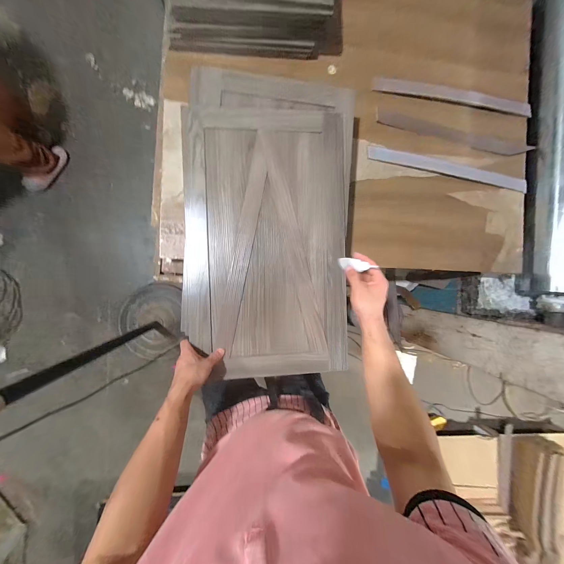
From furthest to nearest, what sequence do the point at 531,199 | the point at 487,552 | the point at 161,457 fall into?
the point at 531,199
the point at 161,457
the point at 487,552

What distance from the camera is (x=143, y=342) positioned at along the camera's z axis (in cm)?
121.3

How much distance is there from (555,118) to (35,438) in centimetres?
270.4

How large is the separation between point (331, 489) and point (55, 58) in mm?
2060

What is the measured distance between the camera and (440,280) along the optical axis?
3.258ft

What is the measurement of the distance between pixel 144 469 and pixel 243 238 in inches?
18.01

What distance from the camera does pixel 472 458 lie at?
1528 mm

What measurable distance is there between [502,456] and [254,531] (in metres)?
1.996

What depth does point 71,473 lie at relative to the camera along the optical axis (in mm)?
1465

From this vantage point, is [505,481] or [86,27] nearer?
[86,27]

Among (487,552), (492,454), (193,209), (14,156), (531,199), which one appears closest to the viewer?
(487,552)

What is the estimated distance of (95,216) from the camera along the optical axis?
149.8 centimetres

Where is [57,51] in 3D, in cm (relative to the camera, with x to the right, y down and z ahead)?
(-113.2, -116.4, 120.8)

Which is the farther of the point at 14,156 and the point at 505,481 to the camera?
the point at 505,481

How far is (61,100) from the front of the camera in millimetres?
1256

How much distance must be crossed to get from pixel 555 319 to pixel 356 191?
0.796 metres

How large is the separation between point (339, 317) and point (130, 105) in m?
1.641

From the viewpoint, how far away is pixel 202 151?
0.570 m

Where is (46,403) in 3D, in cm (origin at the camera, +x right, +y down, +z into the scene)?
(-105.7, 54.5, 107.3)

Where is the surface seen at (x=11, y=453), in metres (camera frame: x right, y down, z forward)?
(-1.425, 0.902, 1.262)

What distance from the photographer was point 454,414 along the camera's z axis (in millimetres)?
1554

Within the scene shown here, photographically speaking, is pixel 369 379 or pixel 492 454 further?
pixel 492 454

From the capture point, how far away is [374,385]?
1.378 feet
